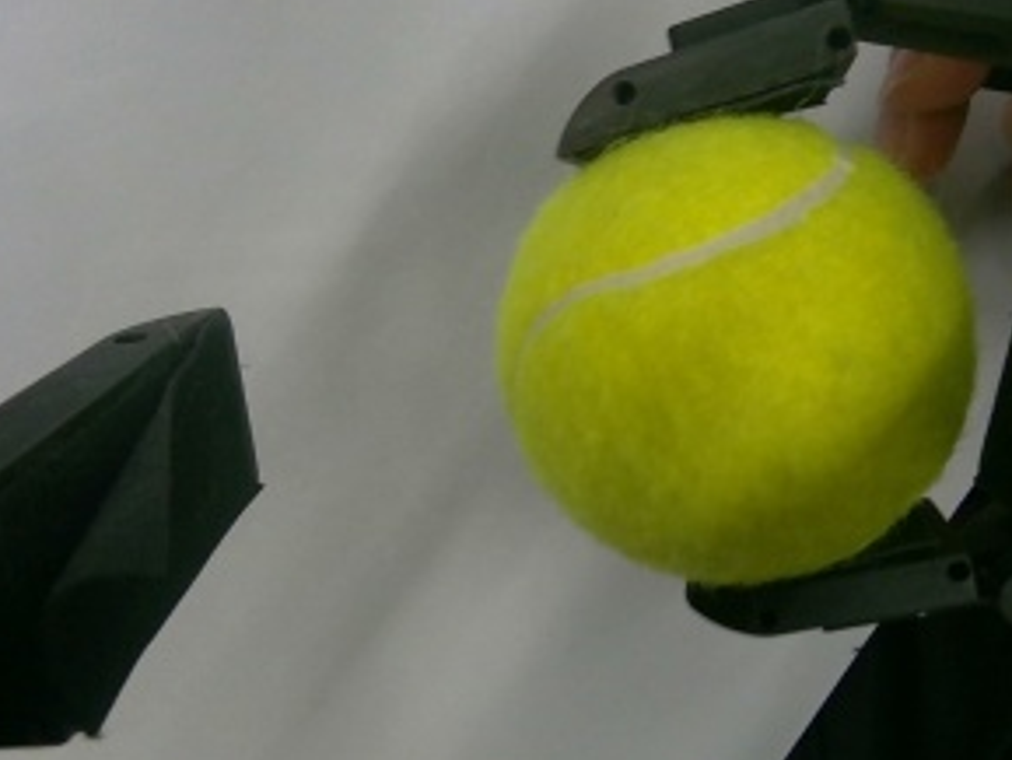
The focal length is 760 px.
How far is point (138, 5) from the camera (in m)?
0.156
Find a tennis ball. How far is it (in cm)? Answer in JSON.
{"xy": [737, 358], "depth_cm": 8.5}
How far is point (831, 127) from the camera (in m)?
0.183
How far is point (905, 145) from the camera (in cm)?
15.9
